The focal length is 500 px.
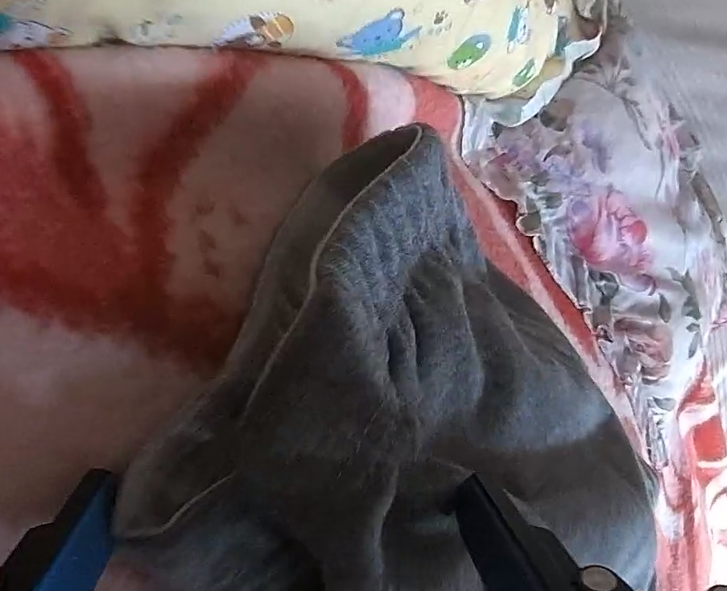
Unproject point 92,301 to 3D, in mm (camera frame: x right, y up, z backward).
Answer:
(-67, -1, -111)

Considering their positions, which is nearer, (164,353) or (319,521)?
(319,521)

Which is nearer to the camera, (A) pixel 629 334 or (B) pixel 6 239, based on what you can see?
(B) pixel 6 239

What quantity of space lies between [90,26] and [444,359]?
0.134 m

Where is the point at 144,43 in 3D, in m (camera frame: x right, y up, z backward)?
(-0.064, 0.080, -0.128)

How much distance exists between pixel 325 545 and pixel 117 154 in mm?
116

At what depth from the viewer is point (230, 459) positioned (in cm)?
10.0

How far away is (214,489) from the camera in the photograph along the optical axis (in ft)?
0.305

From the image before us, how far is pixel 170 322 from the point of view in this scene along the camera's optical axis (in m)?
0.127

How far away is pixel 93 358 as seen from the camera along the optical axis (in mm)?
106

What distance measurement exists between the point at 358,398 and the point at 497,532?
41mm

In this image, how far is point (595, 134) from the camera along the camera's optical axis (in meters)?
0.316

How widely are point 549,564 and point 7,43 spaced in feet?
0.554

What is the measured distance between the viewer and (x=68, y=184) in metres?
0.112

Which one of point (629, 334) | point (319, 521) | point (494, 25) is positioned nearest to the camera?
point (319, 521)

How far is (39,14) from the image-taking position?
0.089 meters

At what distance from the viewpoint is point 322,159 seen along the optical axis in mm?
190

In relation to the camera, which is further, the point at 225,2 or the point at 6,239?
the point at 225,2

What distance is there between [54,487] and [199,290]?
0.070 m

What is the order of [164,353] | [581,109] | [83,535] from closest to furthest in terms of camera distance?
[83,535]
[164,353]
[581,109]

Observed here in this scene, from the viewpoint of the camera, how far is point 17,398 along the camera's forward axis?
88 millimetres

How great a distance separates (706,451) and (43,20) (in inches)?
34.55

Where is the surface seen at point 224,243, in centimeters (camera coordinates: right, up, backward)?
(-4.4, 1.7, -15.2)
